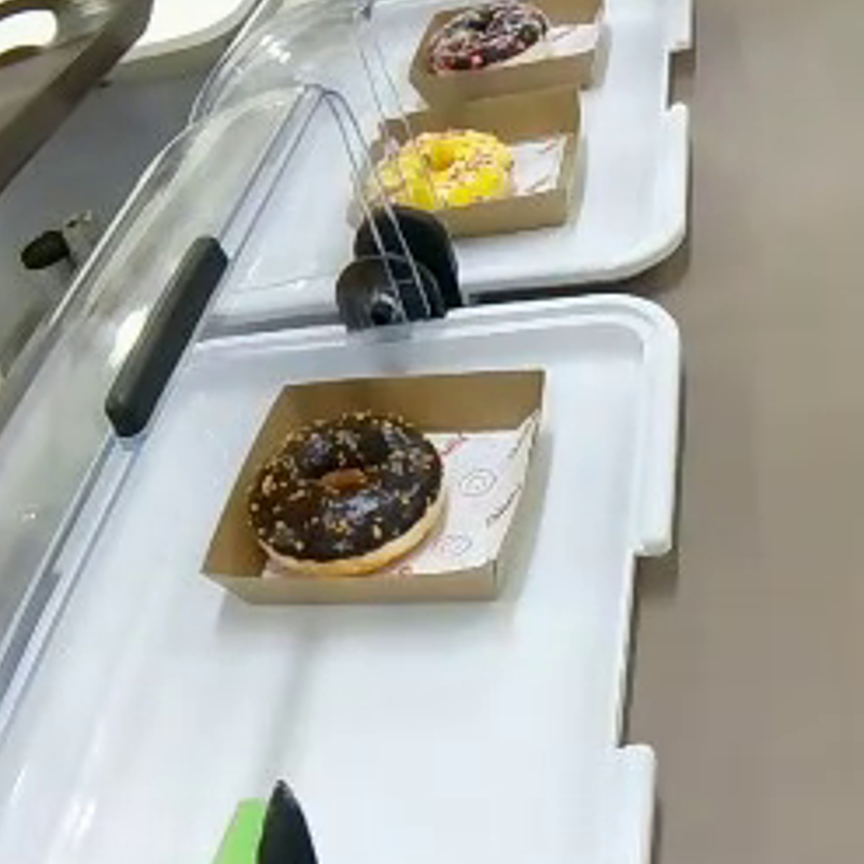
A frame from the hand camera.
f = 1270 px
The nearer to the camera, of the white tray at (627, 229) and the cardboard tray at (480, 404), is the cardboard tray.
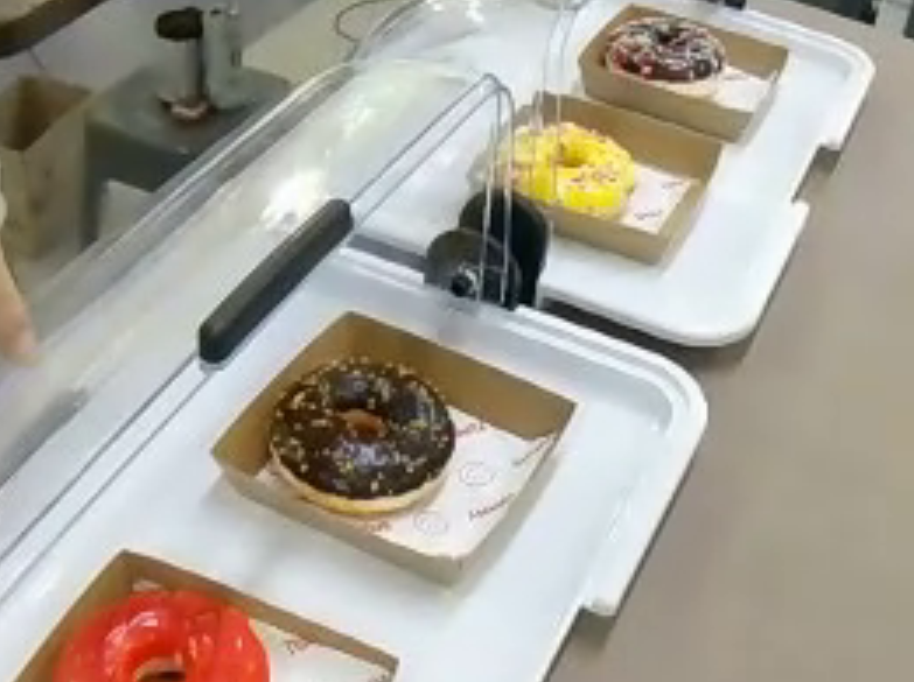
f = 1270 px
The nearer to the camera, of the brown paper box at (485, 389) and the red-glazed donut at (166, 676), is the red-glazed donut.
